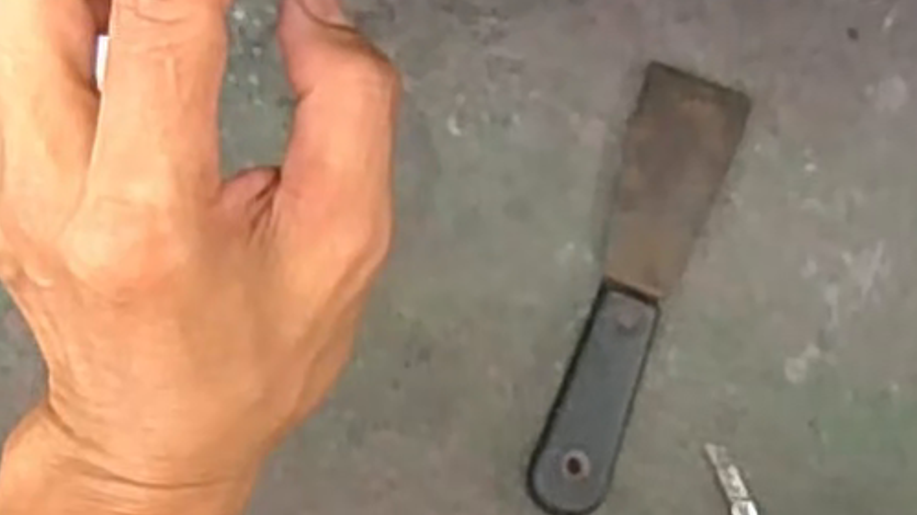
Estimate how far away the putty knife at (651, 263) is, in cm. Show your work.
Edges: (703, 77), (545, 512)
True size across the line of sight: about 19.7 cm
Size in pixels = sqrt((703 - 545)^2 + (512 - 77)^2) = 463 px
Focal length: about 1280 px
Depth = focal length * true size / size in pixels = 1280 * 19.7 / 463 = 54.5 cm
